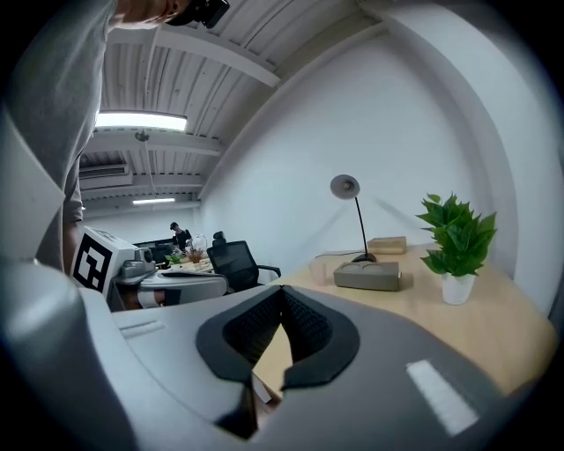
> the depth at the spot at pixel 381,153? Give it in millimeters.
Close to 732 mm.
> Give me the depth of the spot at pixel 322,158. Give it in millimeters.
1048 mm or so.
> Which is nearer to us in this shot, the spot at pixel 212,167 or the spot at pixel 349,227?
The spot at pixel 349,227 is the nearer one.
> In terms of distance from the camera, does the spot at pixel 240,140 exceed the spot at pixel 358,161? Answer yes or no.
Yes.
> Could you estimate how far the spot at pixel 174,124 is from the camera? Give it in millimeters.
The spot at pixel 174,124 sits about 1020 mm away.
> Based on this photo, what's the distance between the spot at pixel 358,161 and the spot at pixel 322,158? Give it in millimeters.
Around 302 mm, point to point.
